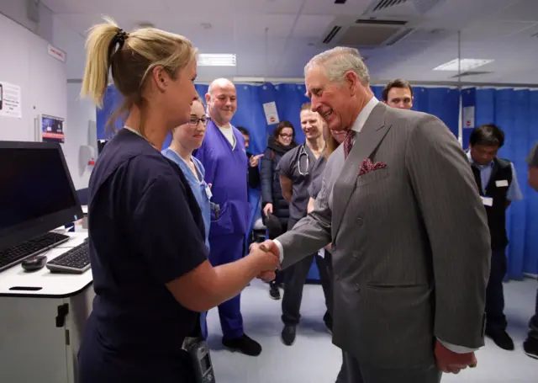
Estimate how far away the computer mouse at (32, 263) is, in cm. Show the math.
Opposite edges: (21, 266), (47, 259)
Real span ≈ 11.3 cm
Apparent span = √((47 - 21)² + (266 - 259)²) = 27 px
Focal length ≈ 360 px
Depth = focal length × real span / apparent span = 360 × 11.3 / 27 = 150.7 cm
